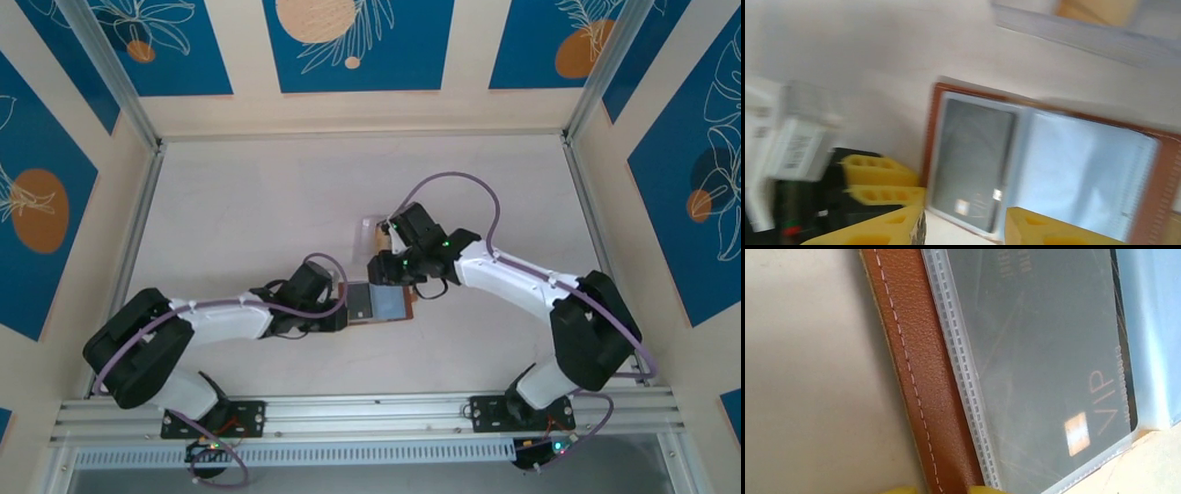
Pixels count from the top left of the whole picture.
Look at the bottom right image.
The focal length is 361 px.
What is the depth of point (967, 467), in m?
0.090
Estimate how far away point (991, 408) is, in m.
0.090
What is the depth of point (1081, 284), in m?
0.097
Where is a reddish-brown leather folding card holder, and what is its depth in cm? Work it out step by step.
Location: (905, 333)
Edge pixels: (891, 355), (943, 339)
Size in pixels = √((943 - 891)² + (355 - 339)²) = 54 px
Physical size ≈ 1.2 cm
Depth = focal length · physical size / size in pixels = 361 · 1.2 / 54 = 8.0 cm
